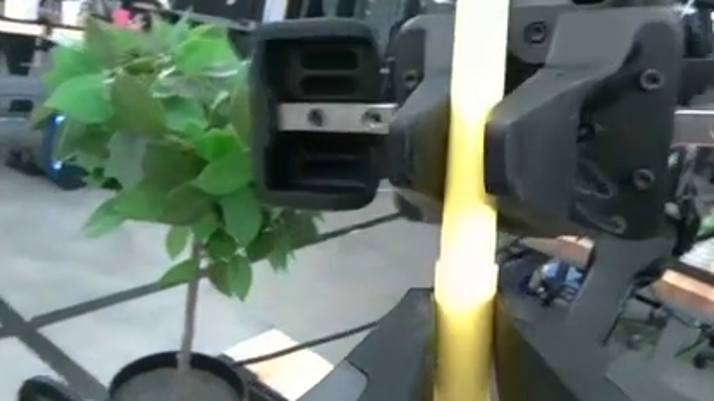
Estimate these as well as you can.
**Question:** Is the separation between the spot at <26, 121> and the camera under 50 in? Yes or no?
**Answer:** No

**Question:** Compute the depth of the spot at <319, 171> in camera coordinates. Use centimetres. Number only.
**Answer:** 20.0

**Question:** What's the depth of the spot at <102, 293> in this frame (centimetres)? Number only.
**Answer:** 220.9

